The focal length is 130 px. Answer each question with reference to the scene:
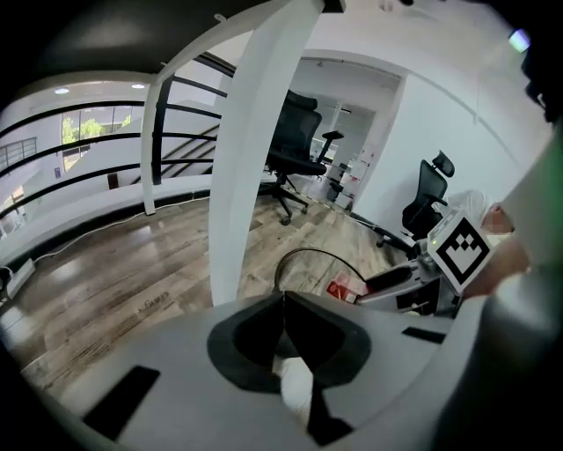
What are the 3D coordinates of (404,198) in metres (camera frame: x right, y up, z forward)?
(1.483, 0.342, 1.256)

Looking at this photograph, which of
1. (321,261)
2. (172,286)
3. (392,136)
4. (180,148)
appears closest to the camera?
(172,286)

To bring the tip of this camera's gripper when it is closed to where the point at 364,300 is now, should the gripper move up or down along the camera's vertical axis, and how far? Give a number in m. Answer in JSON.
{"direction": "down", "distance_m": 0.050}

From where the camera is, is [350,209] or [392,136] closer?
[392,136]

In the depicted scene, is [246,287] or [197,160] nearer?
[246,287]

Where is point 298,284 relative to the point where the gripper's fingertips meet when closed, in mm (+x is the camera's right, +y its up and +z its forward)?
(65, -203, 450)

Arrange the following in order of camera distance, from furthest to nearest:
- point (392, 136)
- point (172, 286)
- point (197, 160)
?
point (392, 136)
point (197, 160)
point (172, 286)

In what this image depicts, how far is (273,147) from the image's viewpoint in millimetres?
1030

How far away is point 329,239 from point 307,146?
2.877 feet

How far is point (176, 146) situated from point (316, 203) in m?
2.369

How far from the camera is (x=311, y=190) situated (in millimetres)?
2361

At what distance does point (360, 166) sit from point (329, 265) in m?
2.472

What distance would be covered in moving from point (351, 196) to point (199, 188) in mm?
2153

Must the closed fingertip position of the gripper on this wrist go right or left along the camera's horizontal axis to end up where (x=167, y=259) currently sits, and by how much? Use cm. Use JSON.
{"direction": "left", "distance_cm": 47.9}

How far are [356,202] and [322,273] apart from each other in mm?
1382

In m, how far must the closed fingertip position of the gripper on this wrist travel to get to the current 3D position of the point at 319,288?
0.540

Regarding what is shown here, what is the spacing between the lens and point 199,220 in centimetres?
69.9

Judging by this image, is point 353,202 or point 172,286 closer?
point 172,286

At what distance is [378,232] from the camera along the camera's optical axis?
151.7 centimetres

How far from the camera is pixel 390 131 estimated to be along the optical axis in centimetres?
108.4

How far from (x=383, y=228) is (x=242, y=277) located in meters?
1.795

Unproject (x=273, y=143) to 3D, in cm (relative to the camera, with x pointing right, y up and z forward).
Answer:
(-8.2, 74.5, 106.2)

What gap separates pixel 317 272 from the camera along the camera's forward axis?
0.652 metres

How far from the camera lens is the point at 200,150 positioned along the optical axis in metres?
1.978

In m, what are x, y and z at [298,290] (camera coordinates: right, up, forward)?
(0.070, -0.272, 0.531)

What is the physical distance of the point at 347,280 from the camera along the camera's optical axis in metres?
0.200

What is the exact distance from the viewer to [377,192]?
55.32 inches
